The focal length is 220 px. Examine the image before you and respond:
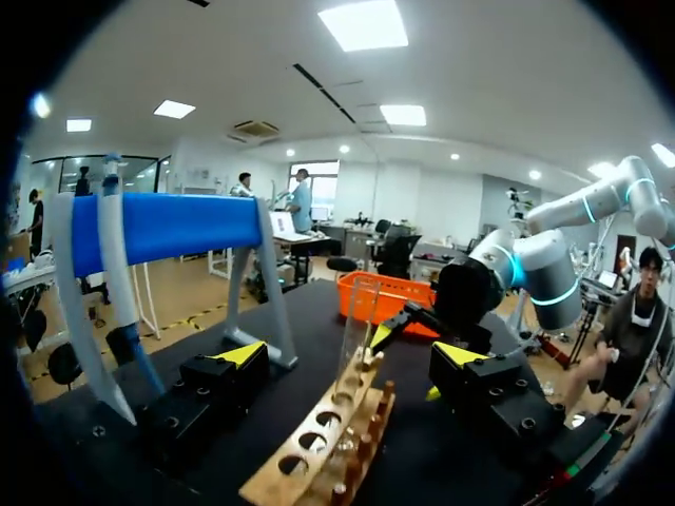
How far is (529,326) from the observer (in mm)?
2177

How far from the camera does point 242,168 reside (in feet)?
15.08

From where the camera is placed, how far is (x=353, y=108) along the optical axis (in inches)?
105.03

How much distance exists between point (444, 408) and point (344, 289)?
354 millimetres

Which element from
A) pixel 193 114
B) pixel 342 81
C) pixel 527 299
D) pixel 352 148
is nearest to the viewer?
pixel 342 81

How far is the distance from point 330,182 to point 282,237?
4010 mm

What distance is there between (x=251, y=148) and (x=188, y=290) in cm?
369.1

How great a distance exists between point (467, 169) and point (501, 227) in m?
1.59

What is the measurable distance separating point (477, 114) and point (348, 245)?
124.27 inches

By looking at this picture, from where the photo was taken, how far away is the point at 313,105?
2.62 metres

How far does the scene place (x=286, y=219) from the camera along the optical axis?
7.645 ft

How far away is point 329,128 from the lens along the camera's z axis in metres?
3.49

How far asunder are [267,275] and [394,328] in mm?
194

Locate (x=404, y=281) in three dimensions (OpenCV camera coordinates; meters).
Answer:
(0.160, 0.051, 0.631)

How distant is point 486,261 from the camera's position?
12.20 inches

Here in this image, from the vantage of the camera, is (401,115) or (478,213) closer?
(401,115)

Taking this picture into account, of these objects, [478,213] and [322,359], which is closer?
[322,359]

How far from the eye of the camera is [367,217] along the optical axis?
4.99 meters

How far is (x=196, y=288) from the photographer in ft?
7.78

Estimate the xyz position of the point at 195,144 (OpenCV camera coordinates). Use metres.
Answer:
(-3.163, -2.466, 3.327)

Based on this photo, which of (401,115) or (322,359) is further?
(401,115)

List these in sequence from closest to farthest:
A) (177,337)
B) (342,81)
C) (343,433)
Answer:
(343,433) < (177,337) < (342,81)

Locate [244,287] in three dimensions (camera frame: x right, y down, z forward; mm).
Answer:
(-1347, 296, 2656)
